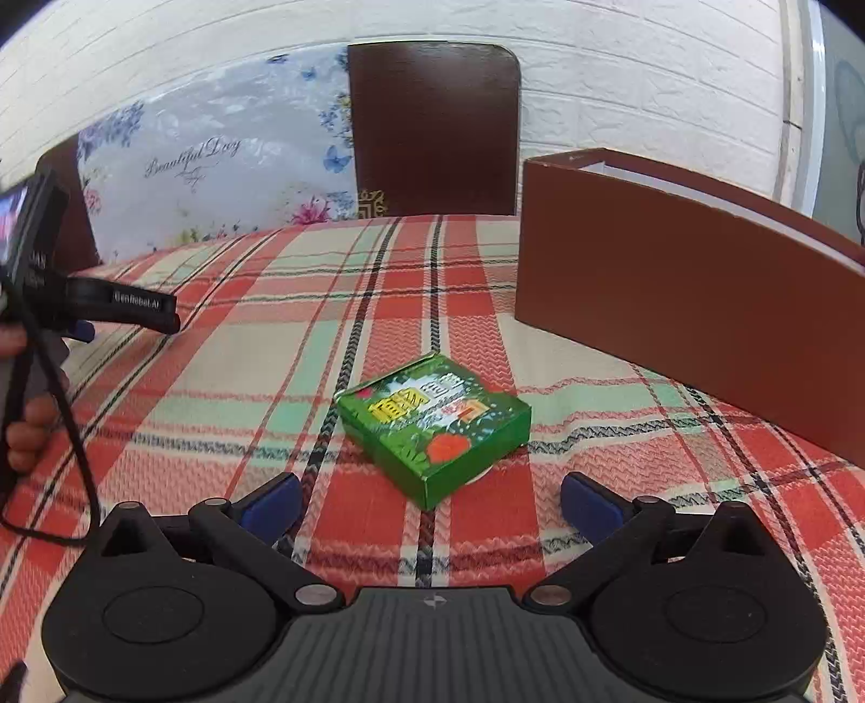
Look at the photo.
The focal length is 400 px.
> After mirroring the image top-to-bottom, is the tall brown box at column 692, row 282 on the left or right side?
Right.
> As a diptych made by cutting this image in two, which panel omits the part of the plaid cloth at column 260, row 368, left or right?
Right.
